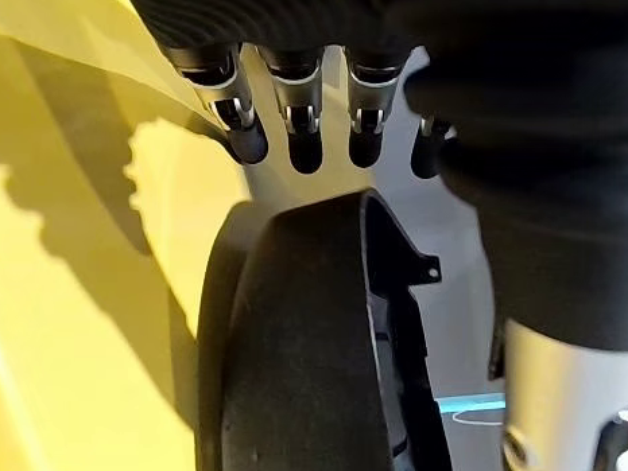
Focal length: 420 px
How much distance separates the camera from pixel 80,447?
83 millimeters
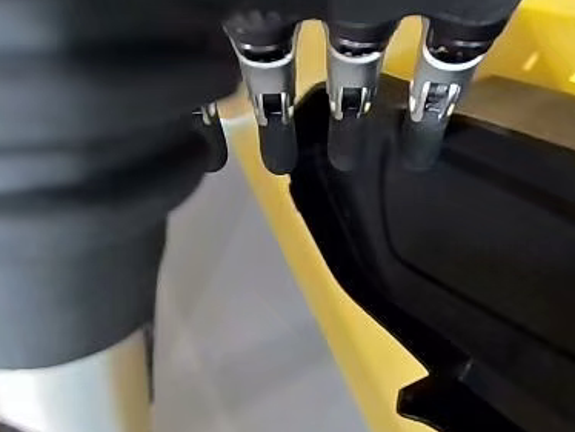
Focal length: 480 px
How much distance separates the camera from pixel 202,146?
65 millimeters
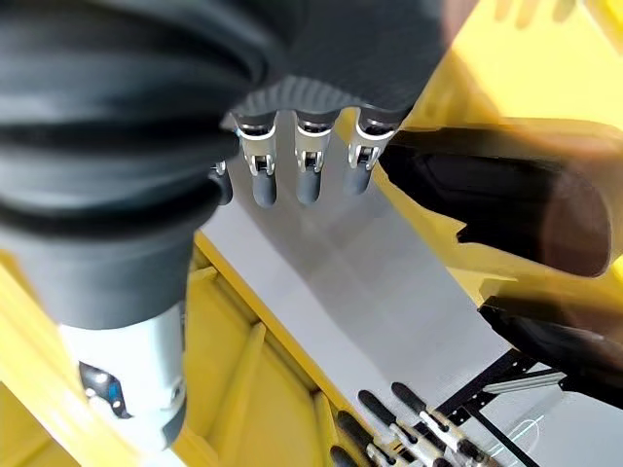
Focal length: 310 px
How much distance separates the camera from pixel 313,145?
150 millimeters
